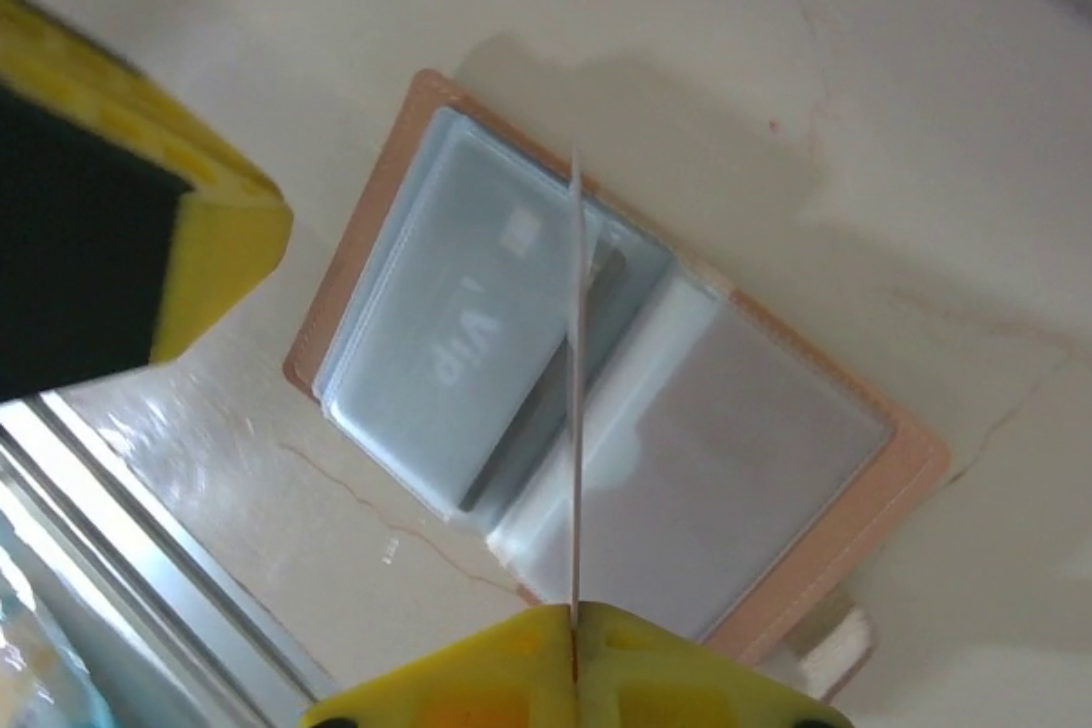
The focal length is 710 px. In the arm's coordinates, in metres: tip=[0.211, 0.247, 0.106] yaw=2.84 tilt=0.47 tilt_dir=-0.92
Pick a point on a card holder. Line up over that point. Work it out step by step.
Card holder: at (786, 408)
Going straight down, the gripper lands at: (704, 467)
Offset right in the picture ≈ 0.017 m
Offset up in the picture ≈ 0.016 m
Picture right, in the arm's axes = (cos(yaw), sin(yaw)) = (cos(2.84), sin(2.84)) = (-0.955, 0.297)
Picture up, in the arm's axes = (-sin(yaw), cos(yaw)) = (-0.297, -0.955)
Move = offset right × picture right + offset up × picture up = 0.017 × (-0.955, 0.297) + 0.016 × (-0.297, -0.955) = (-0.021, -0.010) m
Target = tip + move = (0.211, 0.247) + (-0.021, -0.010) = (0.190, 0.237) m
Distance to move = √((-0.021)² + (-0.010)²) = 0.023 m
Lined up already (within 0.02 m)? 0.023 ≥ 0.02, so no
